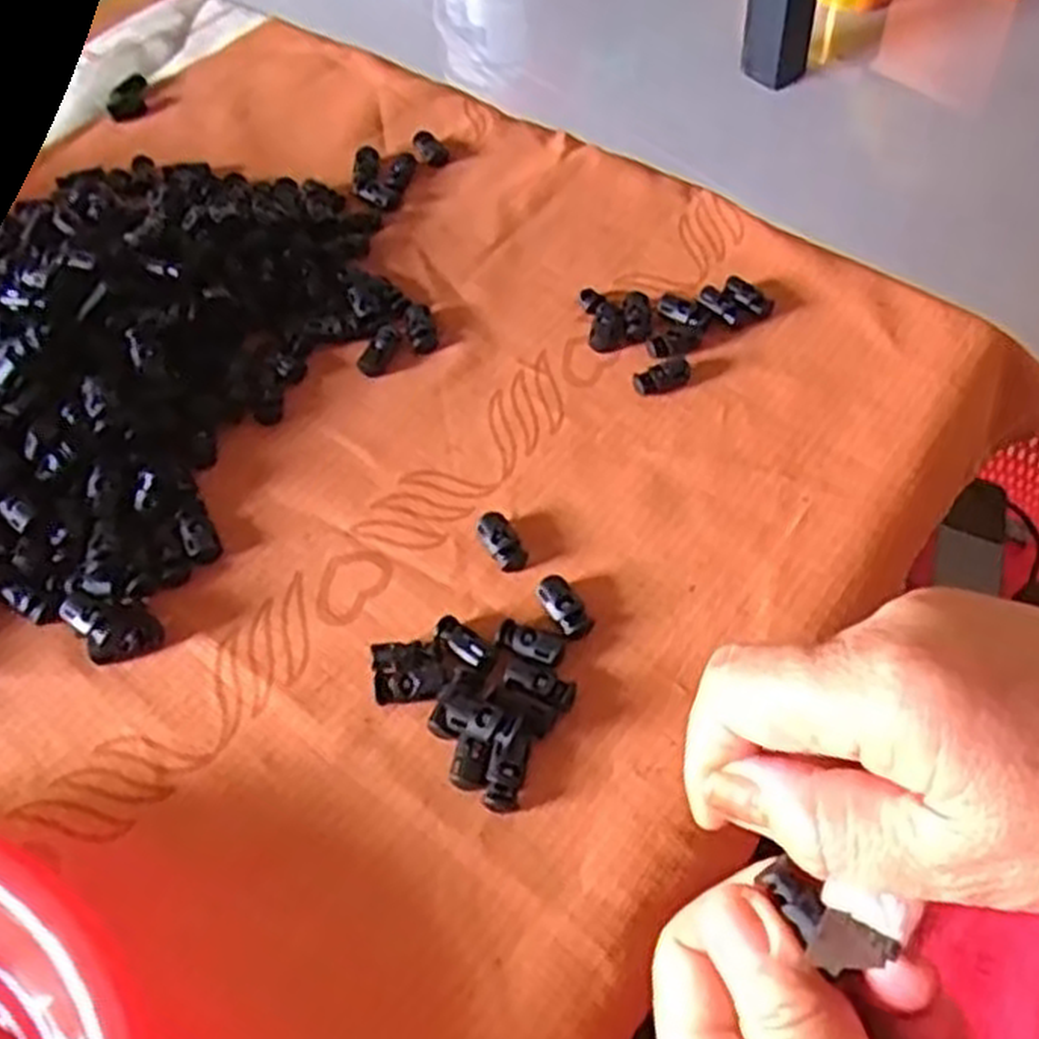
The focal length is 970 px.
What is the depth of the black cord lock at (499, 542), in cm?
41.3
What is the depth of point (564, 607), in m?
0.389
